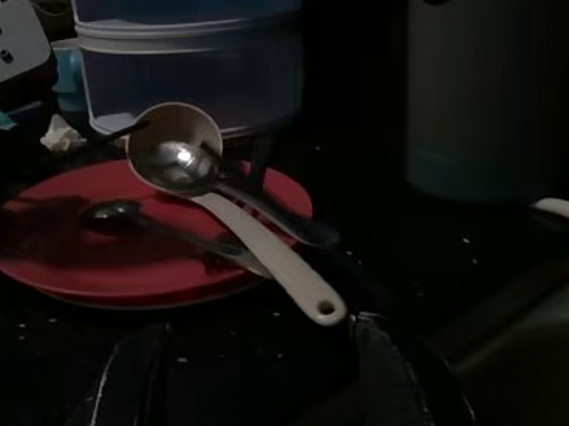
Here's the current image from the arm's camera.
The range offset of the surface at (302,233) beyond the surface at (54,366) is 0.091 m.
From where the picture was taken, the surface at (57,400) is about 0.270 m away.
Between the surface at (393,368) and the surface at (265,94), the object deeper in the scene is the surface at (265,94).
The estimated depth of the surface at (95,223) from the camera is 0.431 m.
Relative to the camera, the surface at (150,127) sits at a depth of 0.473 m.
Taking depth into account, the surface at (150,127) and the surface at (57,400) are 0.253 m apart.
